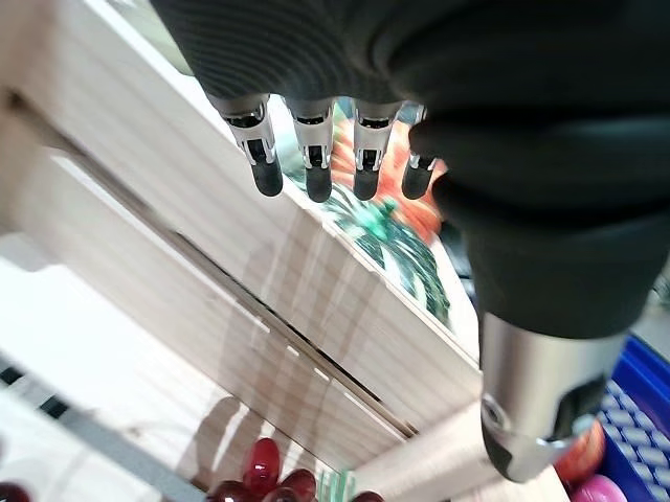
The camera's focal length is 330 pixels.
> How far off is the spot at (497, 379) from whoever took this picture?
2.8 inches.
> What's the depth to the spot at (376, 440)?
9.2 inches.
> So how far away from us is the spot at (223, 264) in this picture?
7.8 inches.
